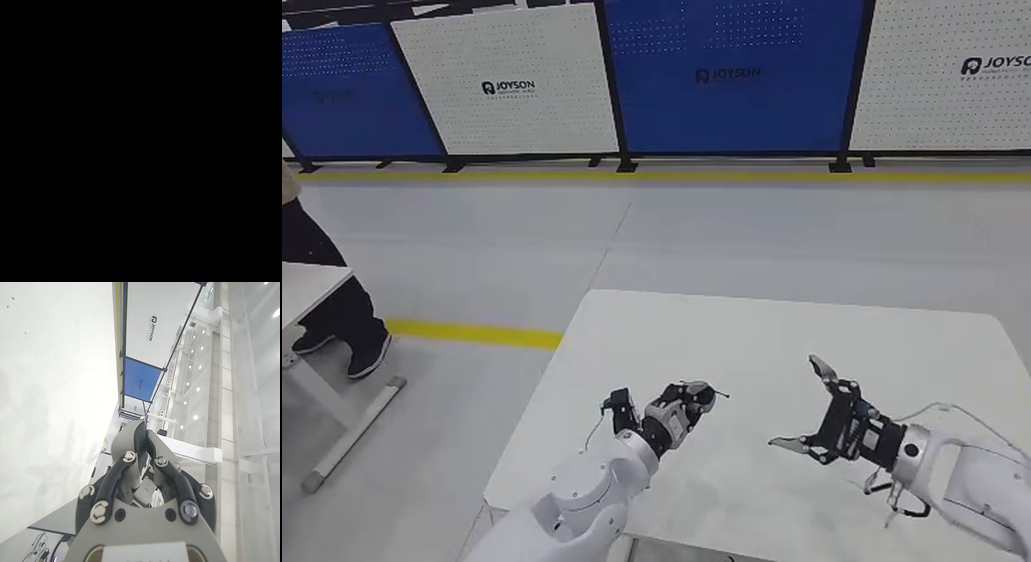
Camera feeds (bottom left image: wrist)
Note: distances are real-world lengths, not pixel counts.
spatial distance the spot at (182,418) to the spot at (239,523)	13.3 feet.
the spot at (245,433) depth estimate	10.8 feet.
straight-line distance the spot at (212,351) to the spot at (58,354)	20.6 feet.
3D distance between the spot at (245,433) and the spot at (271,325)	10.7 feet.
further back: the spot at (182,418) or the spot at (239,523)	The spot at (182,418).
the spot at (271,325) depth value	10.9 feet.
